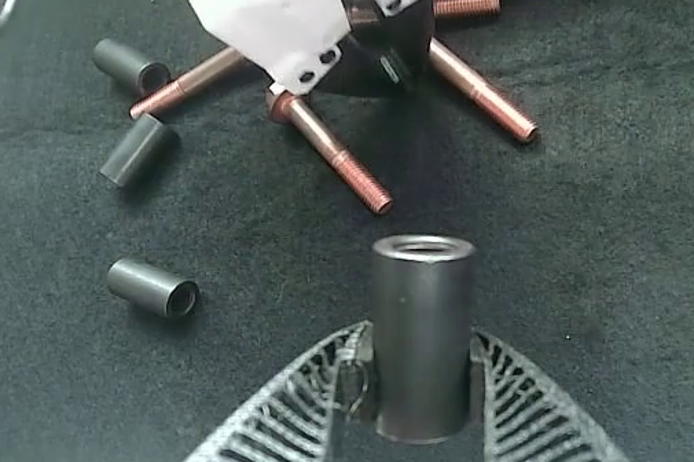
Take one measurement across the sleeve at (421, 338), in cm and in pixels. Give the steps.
Physical size ≈ 1.9 cm
Endpoints: (372, 338), (470, 339)
Size in pixels = √((470 - 372)² + (339 - 338)²) = 98 px
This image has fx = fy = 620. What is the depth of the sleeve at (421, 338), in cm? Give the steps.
Distance from the camera = focal length × physical size / size in pixels = 620 × 1.9 / 98 = 12.0 cm
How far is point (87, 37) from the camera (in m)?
0.332
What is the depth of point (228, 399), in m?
0.260
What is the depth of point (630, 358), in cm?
21.9
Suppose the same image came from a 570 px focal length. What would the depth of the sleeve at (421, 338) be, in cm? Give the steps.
Distance from the camera = focal length × physical size / size in pixels = 570 × 1.9 / 98 = 11.1 cm
